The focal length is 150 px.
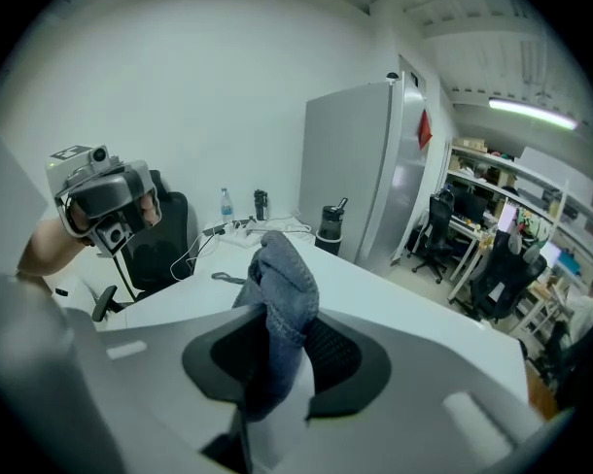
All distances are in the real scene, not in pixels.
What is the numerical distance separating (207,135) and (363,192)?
86.2cm

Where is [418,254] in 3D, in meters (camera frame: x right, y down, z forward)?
(2.010, 0.300, 2.022)

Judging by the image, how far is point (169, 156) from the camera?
1.966 feet

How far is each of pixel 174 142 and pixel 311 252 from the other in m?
0.949

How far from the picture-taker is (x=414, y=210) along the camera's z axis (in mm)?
1476

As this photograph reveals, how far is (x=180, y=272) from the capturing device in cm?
69.5

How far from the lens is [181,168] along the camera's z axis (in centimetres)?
66.0

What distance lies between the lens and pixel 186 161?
2.149 feet

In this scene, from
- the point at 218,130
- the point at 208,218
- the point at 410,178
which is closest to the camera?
the point at 410,178

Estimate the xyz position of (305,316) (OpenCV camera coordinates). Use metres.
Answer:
(0.006, 0.047, 0.082)

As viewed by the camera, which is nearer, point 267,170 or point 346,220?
point 346,220

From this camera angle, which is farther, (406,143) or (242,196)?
(242,196)

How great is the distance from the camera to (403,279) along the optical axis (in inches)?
62.93

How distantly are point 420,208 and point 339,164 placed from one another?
6.640 ft

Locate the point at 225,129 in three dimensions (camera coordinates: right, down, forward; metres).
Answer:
(-0.399, -0.607, 0.662)

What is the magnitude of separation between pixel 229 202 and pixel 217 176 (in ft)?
0.597

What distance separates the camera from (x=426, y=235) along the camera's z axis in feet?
5.246

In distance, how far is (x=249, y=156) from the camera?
2.602 feet

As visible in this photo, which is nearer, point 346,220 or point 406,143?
point 406,143

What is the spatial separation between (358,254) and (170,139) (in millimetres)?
1163

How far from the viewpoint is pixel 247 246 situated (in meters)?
0.666

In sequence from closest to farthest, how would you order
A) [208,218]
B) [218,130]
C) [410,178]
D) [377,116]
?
[377,116], [410,178], [218,130], [208,218]

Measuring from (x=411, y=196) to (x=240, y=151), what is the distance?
0.996m
